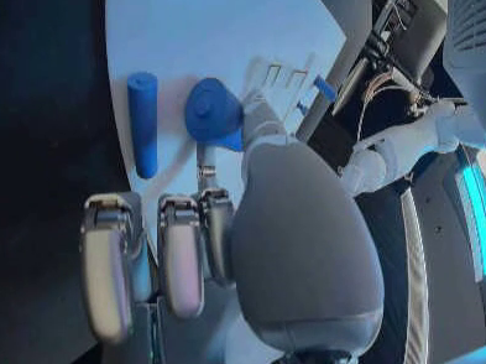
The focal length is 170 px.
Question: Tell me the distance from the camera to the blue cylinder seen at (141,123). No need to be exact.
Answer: About 7 centimetres.

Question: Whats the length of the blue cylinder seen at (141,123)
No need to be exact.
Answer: About 5 centimetres.

